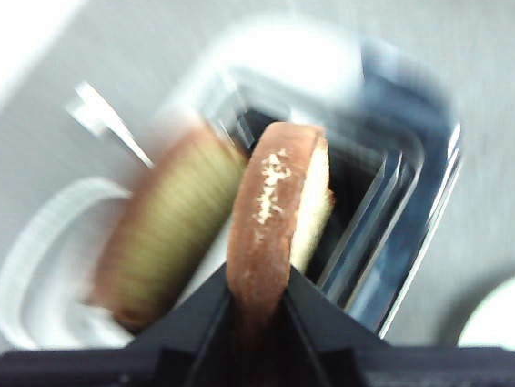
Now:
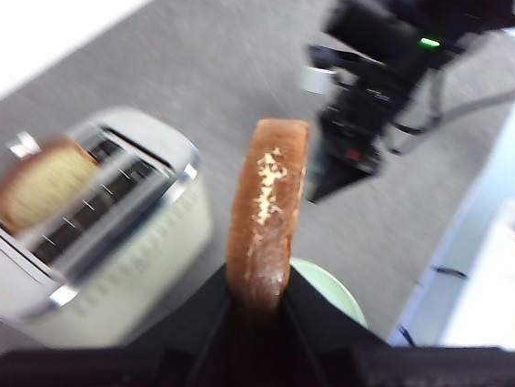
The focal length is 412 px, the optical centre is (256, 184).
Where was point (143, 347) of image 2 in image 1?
on the gripper
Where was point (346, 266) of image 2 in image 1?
out of view
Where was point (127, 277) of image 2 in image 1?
hidden
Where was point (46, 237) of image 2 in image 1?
hidden
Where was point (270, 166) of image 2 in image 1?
moved
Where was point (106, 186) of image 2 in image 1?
hidden
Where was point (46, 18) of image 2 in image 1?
out of view
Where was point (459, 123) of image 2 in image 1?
out of view
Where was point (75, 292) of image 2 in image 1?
out of view
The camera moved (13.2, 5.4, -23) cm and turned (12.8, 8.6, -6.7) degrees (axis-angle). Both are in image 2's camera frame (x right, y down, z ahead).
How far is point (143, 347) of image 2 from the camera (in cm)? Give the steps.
Match in image 1: it moves with the camera, so can't triangulate
Depth ~ 7.6 cm
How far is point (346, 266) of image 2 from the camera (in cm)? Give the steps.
Match in image 1: out of view, so can't triangulate
Depth ~ 57.7 cm
